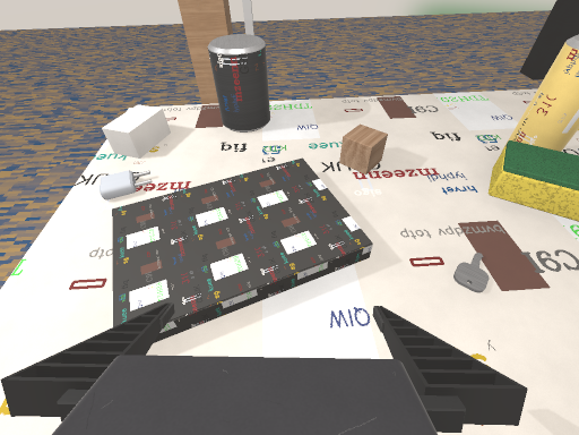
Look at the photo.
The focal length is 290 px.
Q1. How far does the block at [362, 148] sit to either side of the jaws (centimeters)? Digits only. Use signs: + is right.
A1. 9.0

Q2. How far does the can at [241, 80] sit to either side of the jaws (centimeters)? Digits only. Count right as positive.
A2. -5.6

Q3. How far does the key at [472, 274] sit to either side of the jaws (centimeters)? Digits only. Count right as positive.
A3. 16.4

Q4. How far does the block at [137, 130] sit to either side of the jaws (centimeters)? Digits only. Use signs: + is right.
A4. -18.8

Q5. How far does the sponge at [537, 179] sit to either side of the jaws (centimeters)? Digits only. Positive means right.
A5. 25.2

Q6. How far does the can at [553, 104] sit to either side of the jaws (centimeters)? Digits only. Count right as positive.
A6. 27.8

